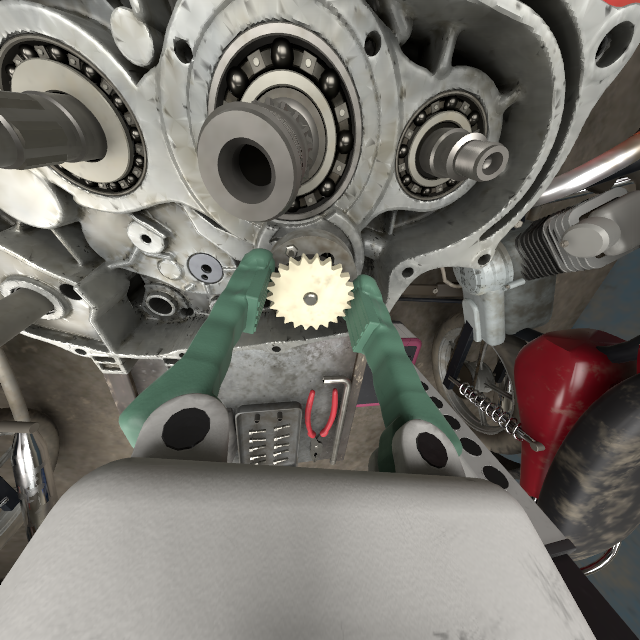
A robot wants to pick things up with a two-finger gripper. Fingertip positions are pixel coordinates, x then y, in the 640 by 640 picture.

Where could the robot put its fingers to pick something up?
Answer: [[430, 200], [475, 95]]

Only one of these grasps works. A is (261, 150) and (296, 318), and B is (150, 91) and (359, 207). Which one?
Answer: B

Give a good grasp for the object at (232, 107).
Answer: [[209, 59], [313, 220]]

